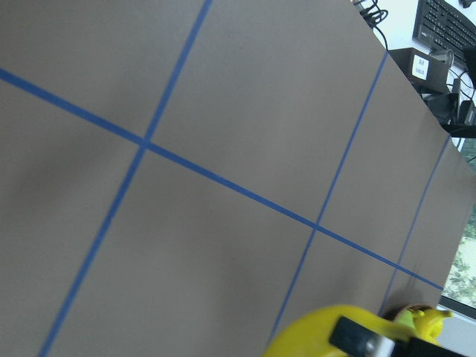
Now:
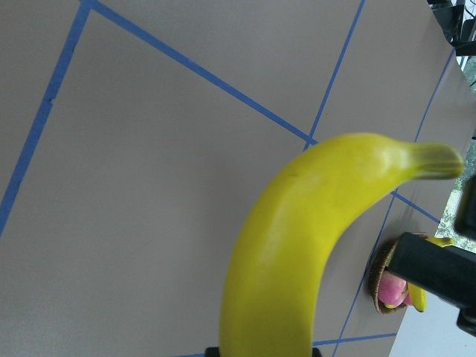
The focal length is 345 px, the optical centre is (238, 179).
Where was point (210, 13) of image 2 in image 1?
[235, 137]
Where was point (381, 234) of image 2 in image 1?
[385, 305]
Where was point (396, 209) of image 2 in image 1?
[398, 280]
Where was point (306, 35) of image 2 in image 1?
[313, 142]
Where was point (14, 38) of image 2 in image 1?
[88, 175]
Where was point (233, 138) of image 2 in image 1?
[250, 232]
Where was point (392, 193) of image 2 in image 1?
[394, 266]
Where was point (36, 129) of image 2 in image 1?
[96, 240]
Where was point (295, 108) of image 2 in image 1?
[303, 201]
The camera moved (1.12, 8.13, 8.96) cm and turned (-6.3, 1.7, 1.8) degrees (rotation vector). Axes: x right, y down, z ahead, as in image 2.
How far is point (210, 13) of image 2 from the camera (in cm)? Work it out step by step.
In image 1: (235, 137)
Lens distortion: small
Corrected for the turn = (235, 137) rotated by (6.3, -1.7, -1.8) degrees = (223, 98)
Shift in y = 98 - 13 = 85 px
Pixels from centre = 98 - 179 = -81 px
Depth = (focal length * move down - pixels from centre * move ahead) / shift = (345 * 8.13 - (-81) * 8.96) / 85 = (2804.85 - (-725.76)) / 85 = 3530.61 / 85 = 41.5 cm
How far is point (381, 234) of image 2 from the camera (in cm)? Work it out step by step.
In image 1: (385, 305)
Lens distortion: small
Corrected for the turn = (385, 305) rotated by (6.3, -1.7, -1.8) degrees = (372, 258)
Shift in y = 258 - 234 = 24 px
Pixels from centre = 258 - 179 = 79 px
Depth = (focal length * move down - pixels from centre * move ahead) / shift = (345 * 8.13 - 79 * 8.96) / 24 = (2804.85 - 707.84) / 24 = 2097.01 / 24 = 87.4 cm
